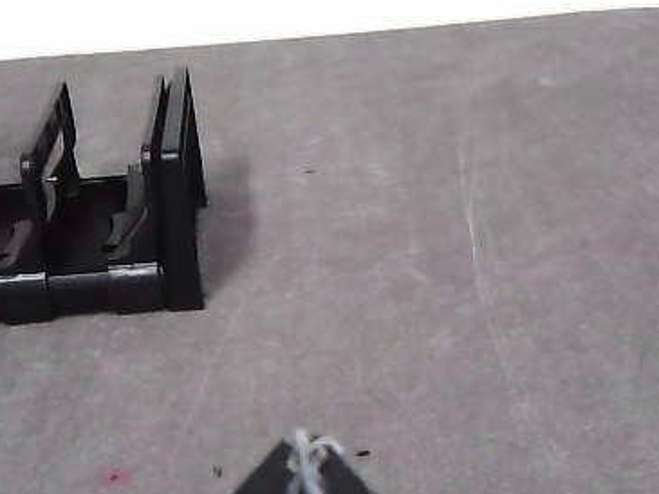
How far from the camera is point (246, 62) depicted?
69.0 centimetres

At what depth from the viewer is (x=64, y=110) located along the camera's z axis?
17.20 inches

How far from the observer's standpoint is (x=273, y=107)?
1.949ft

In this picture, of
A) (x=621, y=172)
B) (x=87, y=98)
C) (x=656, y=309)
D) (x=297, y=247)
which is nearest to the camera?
(x=656, y=309)

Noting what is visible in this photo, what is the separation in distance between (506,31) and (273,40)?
20.4 centimetres

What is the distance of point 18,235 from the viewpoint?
1.344ft

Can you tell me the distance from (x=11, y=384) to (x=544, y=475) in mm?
212

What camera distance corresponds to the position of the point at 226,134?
55.6cm

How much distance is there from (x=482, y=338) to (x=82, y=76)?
1.507 ft

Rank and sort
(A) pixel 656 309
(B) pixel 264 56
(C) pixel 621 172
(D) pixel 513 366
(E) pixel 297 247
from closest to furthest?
1. (D) pixel 513 366
2. (A) pixel 656 309
3. (E) pixel 297 247
4. (C) pixel 621 172
5. (B) pixel 264 56

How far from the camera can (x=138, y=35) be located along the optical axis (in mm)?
716

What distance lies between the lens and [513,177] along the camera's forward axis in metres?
0.478

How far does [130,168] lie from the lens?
449 millimetres

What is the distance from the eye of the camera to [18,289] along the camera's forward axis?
14.28 inches

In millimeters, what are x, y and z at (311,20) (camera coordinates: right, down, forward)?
(-16, -196, 724)

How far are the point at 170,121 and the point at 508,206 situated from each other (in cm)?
18.7

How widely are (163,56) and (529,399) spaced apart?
0.505 metres

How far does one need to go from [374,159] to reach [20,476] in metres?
0.298

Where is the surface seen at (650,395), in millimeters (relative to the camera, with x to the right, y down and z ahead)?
(122, 57, 309)

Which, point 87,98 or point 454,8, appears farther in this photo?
point 454,8

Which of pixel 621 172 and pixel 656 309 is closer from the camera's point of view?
pixel 656 309

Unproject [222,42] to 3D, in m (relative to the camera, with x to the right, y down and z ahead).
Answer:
(-0.094, -0.180, 0.729)

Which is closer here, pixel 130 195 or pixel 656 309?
pixel 656 309
